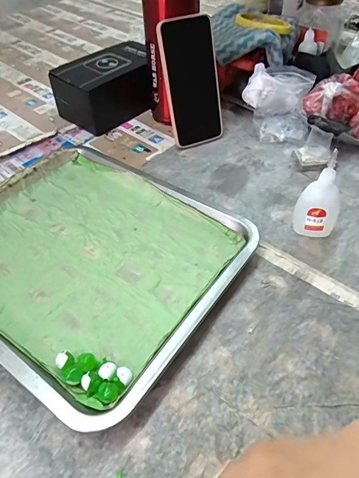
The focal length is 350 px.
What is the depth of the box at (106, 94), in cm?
57.9
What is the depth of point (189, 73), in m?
0.486
